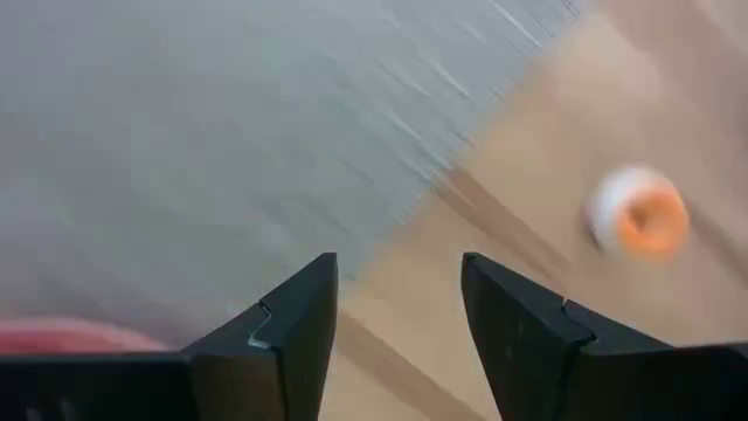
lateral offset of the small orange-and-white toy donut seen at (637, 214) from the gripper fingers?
13.5 cm right
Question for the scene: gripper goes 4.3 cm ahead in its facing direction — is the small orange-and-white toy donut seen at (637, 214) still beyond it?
yes
